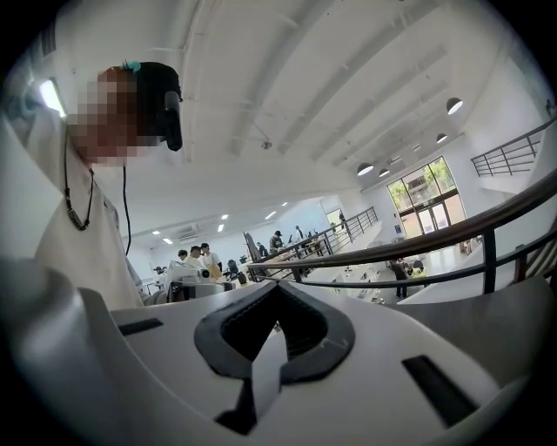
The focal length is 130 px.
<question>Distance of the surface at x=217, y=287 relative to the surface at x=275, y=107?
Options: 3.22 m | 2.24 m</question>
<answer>3.22 m</answer>
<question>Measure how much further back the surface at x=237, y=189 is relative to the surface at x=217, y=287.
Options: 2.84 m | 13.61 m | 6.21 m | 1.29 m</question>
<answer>2.84 m</answer>
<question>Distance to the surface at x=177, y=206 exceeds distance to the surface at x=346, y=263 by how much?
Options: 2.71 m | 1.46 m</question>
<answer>1.46 m</answer>
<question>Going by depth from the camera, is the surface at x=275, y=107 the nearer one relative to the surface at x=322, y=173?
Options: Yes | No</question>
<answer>Yes</answer>
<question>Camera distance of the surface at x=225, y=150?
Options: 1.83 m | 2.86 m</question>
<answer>2.86 m</answer>
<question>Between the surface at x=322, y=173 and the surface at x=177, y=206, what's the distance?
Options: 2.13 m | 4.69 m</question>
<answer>4.69 m</answer>
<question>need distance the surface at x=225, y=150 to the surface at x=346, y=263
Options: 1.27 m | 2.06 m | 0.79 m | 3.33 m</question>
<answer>3.33 m</answer>
